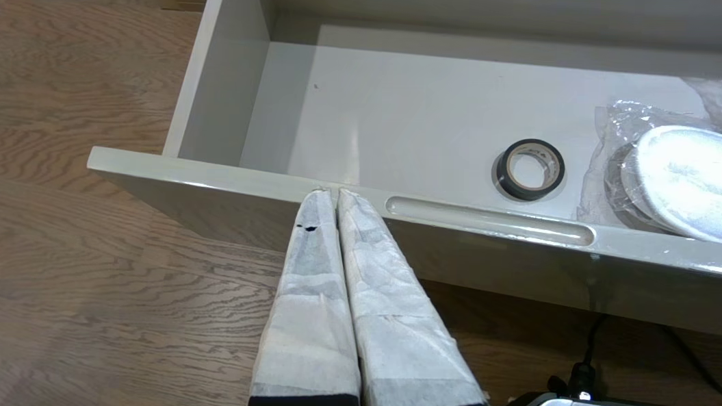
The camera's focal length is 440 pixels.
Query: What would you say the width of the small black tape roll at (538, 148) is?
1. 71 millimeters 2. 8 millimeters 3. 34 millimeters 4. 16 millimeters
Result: 1
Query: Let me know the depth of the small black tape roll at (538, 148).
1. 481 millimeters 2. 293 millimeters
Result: 1
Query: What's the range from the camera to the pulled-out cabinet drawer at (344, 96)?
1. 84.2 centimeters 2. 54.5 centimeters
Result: 2
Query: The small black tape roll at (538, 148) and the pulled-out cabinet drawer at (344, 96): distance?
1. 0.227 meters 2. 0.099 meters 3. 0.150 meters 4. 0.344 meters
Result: 1
